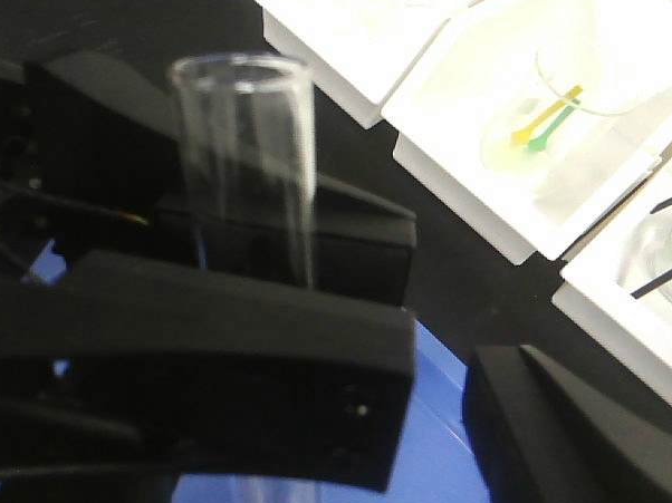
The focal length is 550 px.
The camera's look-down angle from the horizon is 57 degrees.
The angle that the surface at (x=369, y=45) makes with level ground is 23 degrees.
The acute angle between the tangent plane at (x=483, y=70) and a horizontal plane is 77 degrees.
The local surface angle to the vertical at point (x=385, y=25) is 77 degrees.
